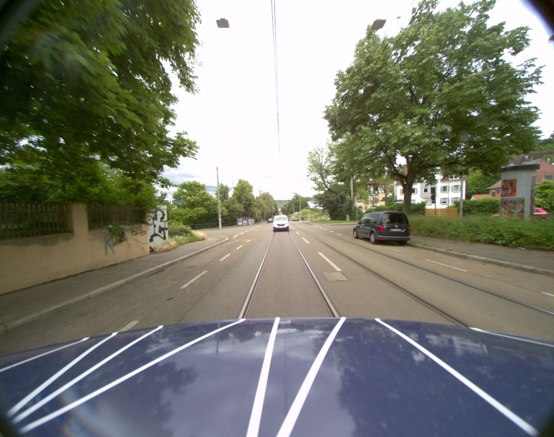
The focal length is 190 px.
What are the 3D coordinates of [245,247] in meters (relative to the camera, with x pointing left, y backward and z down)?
(1.95, -11.60, 1.61)

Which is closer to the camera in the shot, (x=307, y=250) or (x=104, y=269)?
(x=104, y=269)

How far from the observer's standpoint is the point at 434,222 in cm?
1271

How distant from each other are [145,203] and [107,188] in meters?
1.38

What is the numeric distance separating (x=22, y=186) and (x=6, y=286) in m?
6.58

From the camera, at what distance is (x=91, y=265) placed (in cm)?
605

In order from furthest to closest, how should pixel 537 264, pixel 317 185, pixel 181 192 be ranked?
pixel 317 185 → pixel 181 192 → pixel 537 264

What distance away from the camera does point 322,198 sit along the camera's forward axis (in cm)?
4003

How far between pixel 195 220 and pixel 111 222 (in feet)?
101

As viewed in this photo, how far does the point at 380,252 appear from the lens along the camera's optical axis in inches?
335

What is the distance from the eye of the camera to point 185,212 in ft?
109

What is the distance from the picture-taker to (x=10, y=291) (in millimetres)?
4234

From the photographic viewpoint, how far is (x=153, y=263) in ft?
25.4

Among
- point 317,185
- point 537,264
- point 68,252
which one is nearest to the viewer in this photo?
point 68,252

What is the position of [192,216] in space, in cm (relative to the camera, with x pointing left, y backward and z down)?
(1447, -3305, -79)

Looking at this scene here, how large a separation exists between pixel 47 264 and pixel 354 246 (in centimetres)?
1128

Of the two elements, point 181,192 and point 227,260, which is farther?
point 181,192

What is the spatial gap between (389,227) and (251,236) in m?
11.7

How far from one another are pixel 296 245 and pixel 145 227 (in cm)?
771

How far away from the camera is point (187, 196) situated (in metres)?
35.5

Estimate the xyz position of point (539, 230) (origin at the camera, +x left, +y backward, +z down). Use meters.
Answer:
(-9.74, -7.26, 0.36)

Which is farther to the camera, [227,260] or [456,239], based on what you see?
[456,239]

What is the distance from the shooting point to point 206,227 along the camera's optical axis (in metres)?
38.9
